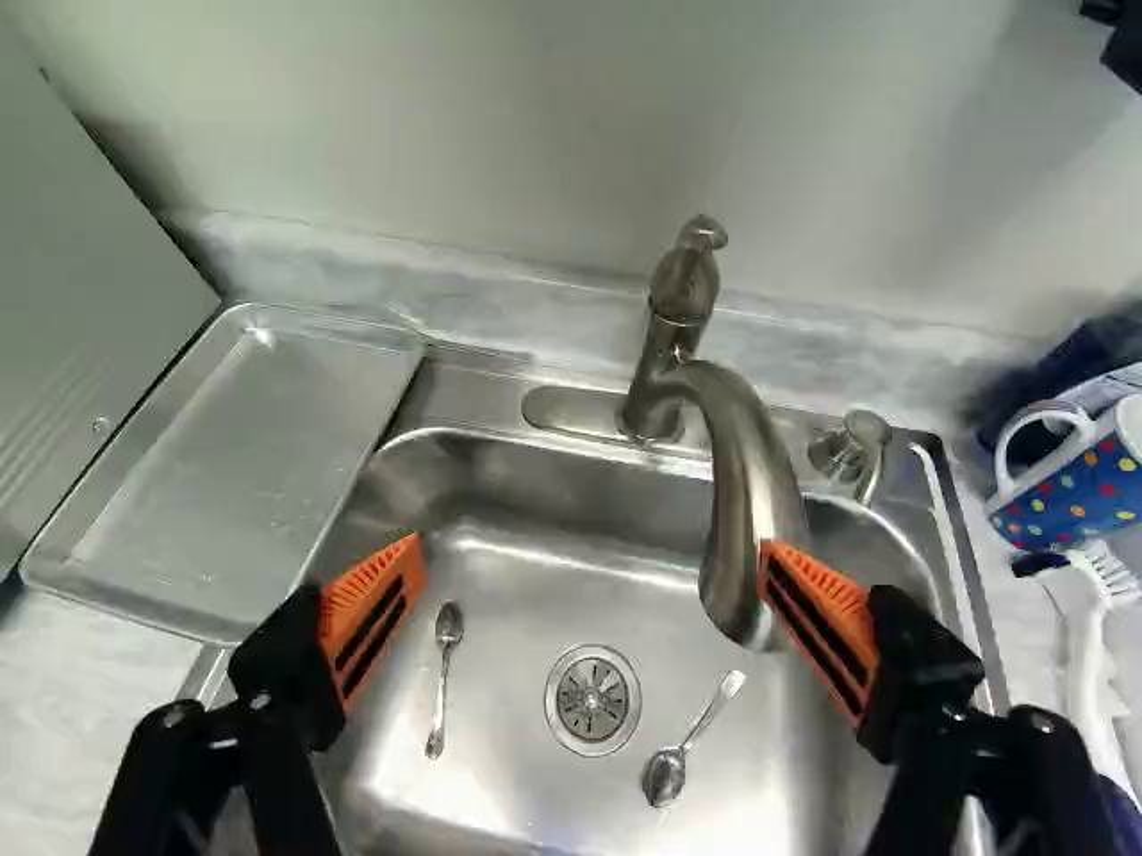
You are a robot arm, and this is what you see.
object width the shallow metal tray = 32.7 cm
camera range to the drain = 51.3 cm
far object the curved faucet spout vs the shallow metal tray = The shallow metal tray
